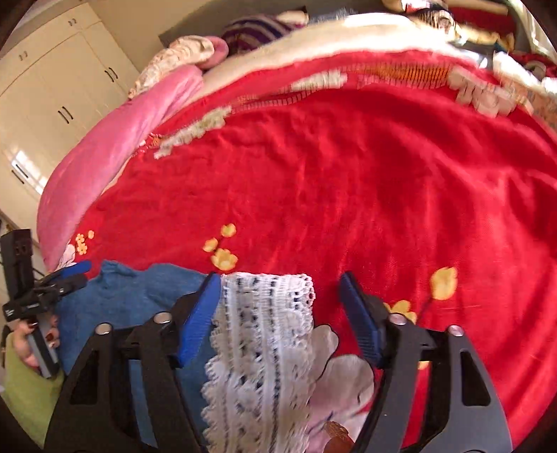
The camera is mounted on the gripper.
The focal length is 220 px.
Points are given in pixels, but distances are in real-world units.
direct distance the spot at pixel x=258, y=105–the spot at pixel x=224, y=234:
23.3 cm
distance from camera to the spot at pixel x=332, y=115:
21.8 cm
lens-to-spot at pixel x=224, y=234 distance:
19.1 cm
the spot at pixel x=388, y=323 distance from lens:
7.0 cm
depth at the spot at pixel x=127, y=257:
24.2 cm
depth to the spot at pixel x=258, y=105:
31.0 cm
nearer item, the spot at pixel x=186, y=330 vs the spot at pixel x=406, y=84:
the spot at pixel x=186, y=330
